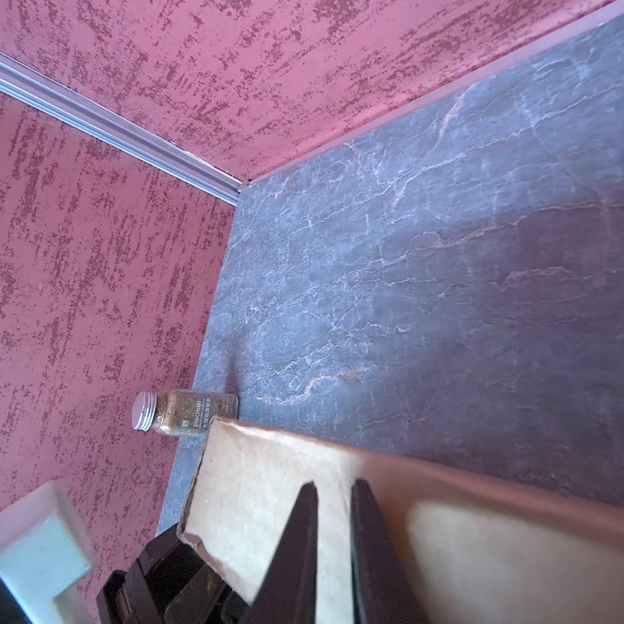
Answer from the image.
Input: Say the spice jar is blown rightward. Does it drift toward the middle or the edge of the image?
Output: The middle.
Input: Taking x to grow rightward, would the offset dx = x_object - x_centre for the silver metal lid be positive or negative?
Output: Negative.
